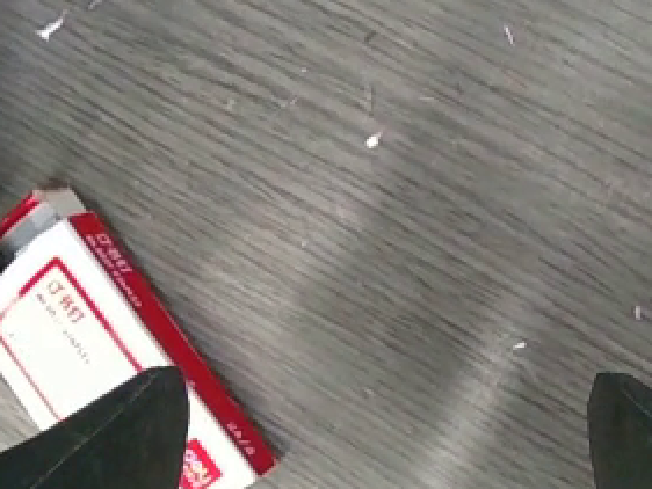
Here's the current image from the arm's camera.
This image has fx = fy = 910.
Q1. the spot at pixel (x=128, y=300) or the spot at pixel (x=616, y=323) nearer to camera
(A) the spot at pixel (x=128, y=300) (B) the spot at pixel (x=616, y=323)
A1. (B)

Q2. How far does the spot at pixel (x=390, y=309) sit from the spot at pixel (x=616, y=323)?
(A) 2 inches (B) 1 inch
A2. (A)

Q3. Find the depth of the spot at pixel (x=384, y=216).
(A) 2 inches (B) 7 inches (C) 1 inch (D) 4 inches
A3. (B)

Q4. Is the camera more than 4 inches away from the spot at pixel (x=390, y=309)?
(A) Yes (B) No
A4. (A)

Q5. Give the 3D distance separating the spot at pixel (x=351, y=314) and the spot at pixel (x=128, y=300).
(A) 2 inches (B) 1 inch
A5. (A)

